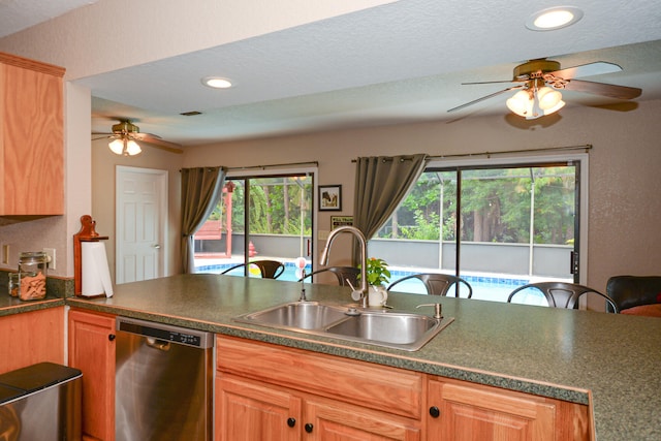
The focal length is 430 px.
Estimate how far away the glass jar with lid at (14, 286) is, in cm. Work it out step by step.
Edge pixels: (14, 272), (13, 297)
Real size ~ 13.5 cm
Size in pixels = sqrt((14 - 13)**2 + (297 - 272)**2) = 25 px
Distance = focal length * real size / size in pixels = 430 * 13.5 / 25 = 232.2 cm
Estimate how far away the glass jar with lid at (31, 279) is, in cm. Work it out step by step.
Edge pixels: (33, 251), (31, 300)
Real size ~ 26.8 cm
Size in pixels = sqrt((33 - 31)**2 + (300 - 251)**2) = 49 px
Distance = focal length * real size / size in pixels = 430 * 26.8 / 49 = 235.2 cm
